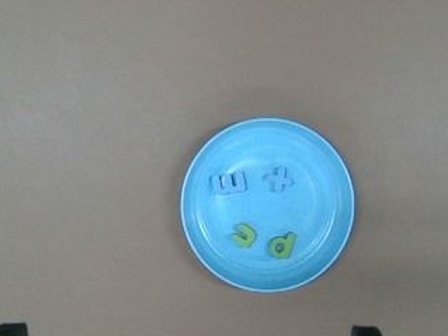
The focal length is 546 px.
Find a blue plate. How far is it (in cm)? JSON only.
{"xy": [270, 206], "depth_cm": 64.6}
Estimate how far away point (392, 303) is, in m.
0.654
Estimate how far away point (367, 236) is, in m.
0.654
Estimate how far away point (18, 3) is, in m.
0.648
